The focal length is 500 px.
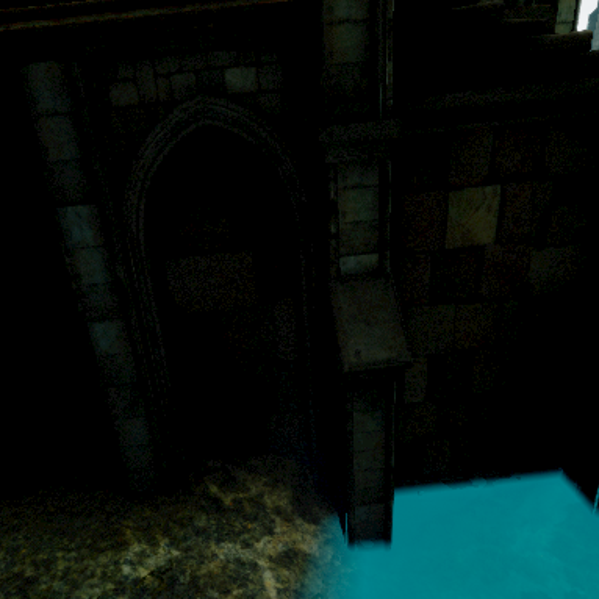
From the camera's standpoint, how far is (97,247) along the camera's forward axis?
5.23 meters

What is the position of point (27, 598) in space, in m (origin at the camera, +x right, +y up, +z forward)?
(-2.91, -3.19, 4.75)

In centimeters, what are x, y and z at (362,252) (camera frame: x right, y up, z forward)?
(63, 45, 544)

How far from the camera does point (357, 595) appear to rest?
18.4ft

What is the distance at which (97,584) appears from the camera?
4.94 meters

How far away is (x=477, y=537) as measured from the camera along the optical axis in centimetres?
673

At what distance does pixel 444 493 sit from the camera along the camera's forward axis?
23.9 ft

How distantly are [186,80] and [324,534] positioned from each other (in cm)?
552

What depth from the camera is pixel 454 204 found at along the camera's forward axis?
5.96m

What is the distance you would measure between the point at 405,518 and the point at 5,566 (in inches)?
205

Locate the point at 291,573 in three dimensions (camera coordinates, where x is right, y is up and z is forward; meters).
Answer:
(-0.10, -3.31, 5.64)

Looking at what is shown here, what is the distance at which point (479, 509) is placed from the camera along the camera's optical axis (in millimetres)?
7149

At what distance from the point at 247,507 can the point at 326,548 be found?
45.0 inches

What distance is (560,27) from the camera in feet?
38.5

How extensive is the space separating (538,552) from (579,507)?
110 cm

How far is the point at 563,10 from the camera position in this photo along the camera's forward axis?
1164 centimetres
